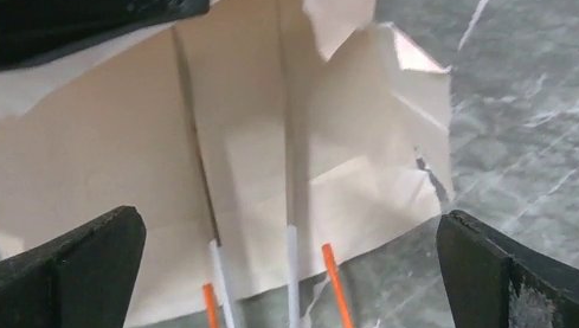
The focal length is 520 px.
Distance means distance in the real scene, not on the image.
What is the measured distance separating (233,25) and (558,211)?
23.4 centimetres

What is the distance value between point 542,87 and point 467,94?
1.75 inches

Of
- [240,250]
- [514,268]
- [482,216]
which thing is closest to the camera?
[514,268]

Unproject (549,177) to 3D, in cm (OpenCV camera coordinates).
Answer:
(14.8, 0.7, 28.5)

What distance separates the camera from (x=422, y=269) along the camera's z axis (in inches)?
11.17

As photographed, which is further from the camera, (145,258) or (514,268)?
(145,258)

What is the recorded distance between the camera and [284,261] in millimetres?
302

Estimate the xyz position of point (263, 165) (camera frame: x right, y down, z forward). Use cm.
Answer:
(-1.6, 0.1, 32.5)

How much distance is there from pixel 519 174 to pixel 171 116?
22.0 cm

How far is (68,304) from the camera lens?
10.6 centimetres

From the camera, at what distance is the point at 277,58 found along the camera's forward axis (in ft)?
1.142

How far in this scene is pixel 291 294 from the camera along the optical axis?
293 mm

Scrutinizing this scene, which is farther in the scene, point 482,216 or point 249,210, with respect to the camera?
point 249,210

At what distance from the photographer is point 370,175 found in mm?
307

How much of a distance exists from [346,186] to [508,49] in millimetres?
134

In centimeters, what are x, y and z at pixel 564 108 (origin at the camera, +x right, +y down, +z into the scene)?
(16.3, -3.3, 29.6)

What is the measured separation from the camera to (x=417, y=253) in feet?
0.941

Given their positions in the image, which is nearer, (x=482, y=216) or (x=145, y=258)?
(x=482, y=216)

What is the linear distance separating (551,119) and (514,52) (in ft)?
0.160

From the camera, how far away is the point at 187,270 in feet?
1.026

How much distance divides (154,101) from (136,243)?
0.206 metres

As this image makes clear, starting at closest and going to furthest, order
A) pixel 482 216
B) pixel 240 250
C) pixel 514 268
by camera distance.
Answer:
pixel 514 268
pixel 482 216
pixel 240 250

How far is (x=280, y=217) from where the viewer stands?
311mm
